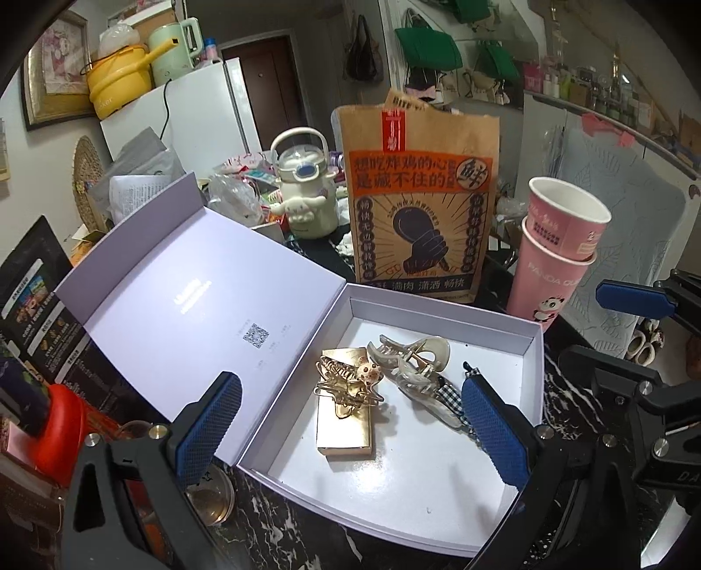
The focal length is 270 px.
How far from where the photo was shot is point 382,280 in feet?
1.000

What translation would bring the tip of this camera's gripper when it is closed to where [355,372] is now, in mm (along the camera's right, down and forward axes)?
(5, 26, 79)

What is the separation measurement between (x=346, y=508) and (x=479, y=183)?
32.2cm

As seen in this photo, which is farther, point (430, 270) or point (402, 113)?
point (430, 270)

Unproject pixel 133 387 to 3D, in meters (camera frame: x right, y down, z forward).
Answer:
(-0.197, 0.083, 0.175)

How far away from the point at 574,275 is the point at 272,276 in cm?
30.3

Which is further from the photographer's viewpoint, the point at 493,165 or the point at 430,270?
the point at 430,270

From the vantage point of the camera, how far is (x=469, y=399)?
100 millimetres

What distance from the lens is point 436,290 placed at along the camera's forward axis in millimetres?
311

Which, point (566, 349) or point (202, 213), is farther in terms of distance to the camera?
point (202, 213)

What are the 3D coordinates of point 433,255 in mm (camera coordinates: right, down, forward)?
(91, -44, 279)

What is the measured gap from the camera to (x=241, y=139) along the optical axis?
0.741 m

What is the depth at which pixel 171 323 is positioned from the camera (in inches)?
8.49

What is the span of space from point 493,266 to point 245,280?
0.347 m

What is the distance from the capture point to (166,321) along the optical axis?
0.215 m

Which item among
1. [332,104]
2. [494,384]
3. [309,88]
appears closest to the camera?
[494,384]

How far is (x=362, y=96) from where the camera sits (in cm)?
186.3

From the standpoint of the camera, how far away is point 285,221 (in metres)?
0.475

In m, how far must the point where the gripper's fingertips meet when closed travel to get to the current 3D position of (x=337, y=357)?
0.124

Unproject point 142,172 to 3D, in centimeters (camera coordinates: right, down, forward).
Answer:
(-37.6, -22.4, 34.1)

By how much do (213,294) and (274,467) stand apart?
18.1cm

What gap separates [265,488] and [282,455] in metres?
0.040

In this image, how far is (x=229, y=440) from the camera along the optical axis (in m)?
0.178

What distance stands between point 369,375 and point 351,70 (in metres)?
2.216

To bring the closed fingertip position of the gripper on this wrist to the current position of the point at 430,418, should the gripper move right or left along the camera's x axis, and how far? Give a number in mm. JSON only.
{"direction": "right", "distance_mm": 78}

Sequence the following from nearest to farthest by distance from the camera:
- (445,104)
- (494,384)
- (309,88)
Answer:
1. (494,384)
2. (445,104)
3. (309,88)

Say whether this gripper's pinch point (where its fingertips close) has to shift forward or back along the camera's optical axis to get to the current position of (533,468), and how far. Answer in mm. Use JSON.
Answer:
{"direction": "back", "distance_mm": 81}
